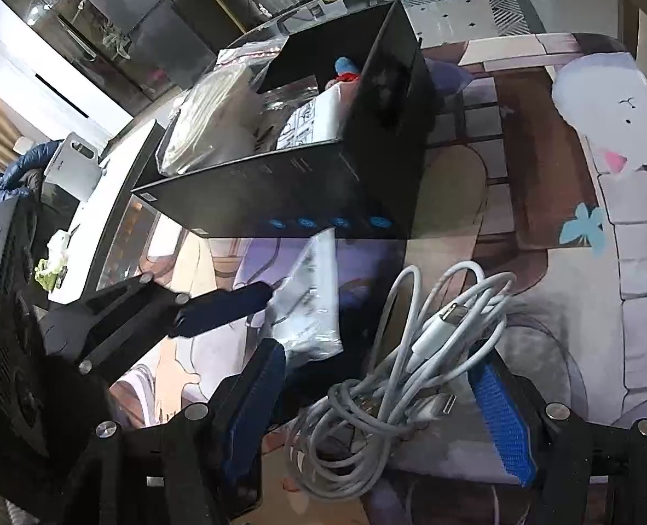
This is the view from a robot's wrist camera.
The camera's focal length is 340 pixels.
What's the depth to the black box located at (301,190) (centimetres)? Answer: 14.6 cm.
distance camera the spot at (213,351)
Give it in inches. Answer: 8.1 in.
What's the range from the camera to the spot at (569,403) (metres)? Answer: 0.096 m.
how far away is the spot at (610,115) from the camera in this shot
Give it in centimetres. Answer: 12.5 cm.
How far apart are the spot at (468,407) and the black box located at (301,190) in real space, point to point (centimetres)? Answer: 11.7 cm.
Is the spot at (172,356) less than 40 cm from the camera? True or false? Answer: True.
